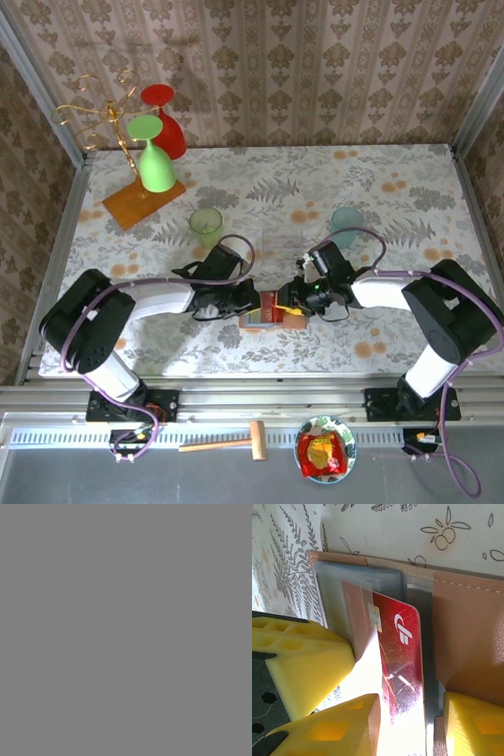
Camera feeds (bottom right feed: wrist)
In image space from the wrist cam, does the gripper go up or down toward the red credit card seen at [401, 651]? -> Going by the hand-eye camera, the hand must shift toward the red credit card seen at [401, 651] up.
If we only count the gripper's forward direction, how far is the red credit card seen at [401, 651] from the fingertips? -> The red credit card seen at [401, 651] lies ahead of the gripper tips, along the gripper axis, by 0.007 metres.
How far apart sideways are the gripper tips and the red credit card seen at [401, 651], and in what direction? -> The horizontal offset in the image from the tool tip to the red credit card seen at [401, 651] is 0.004 metres to the left.
